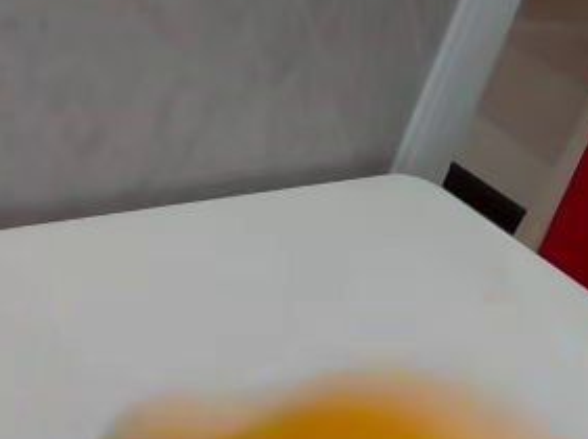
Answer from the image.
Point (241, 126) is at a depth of 26.8 inches.
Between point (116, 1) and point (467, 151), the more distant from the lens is point (467, 151).
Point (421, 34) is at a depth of 30.0 inches.
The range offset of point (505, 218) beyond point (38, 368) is 73.4 inches.
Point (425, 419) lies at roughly 22.0 inches from the camera.
